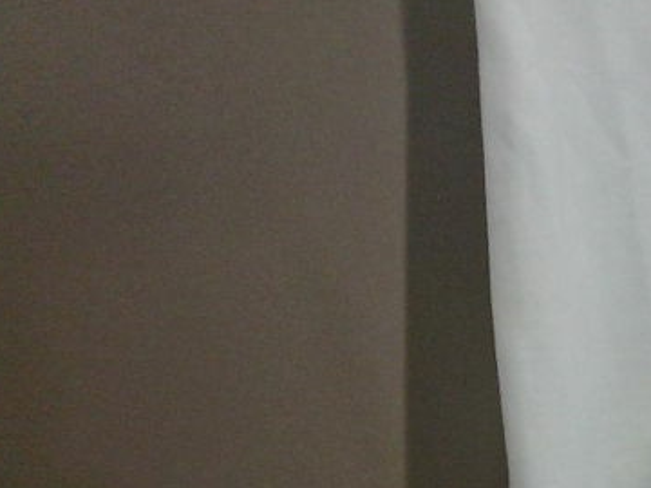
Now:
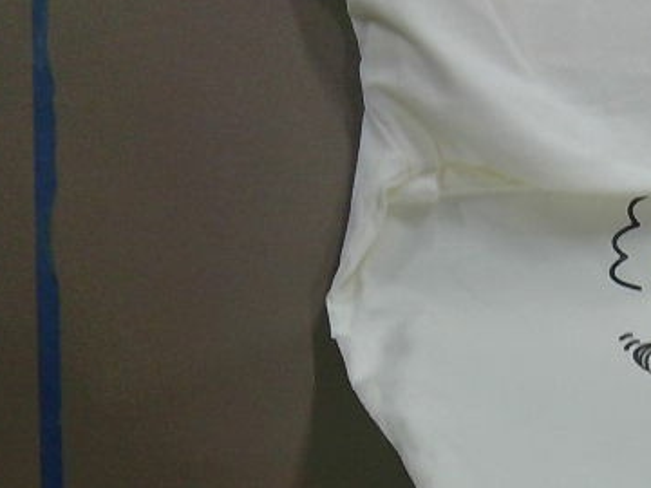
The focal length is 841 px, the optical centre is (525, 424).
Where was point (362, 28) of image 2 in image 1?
out of view
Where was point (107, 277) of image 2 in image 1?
out of view
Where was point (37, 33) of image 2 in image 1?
out of view
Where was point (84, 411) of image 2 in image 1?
out of view
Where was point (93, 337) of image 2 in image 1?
out of view
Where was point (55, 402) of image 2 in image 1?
out of view
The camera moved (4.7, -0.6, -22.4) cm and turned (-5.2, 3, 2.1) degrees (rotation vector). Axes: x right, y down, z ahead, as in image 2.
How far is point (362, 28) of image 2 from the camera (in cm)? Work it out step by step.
Match in image 1: out of view, so can't triangulate
Depth by eye ≈ 40.8 cm
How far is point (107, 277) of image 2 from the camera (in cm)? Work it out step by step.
Match in image 1: out of view, so can't triangulate
Depth by eye ≈ 39.9 cm
